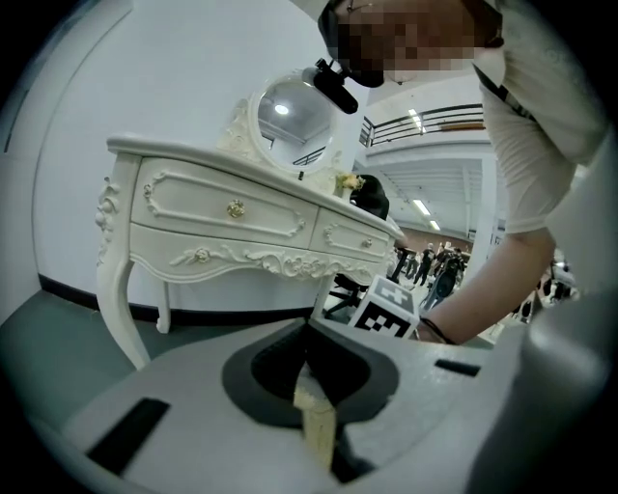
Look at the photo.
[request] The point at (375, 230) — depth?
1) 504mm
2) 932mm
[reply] 1
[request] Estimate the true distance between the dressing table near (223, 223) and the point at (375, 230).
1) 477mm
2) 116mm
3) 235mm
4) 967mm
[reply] 1
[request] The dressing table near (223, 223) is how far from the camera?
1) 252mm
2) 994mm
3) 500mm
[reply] 1
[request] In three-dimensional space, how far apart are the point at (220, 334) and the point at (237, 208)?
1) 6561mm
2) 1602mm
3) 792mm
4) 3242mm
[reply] 3
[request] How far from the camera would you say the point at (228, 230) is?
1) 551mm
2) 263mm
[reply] 2
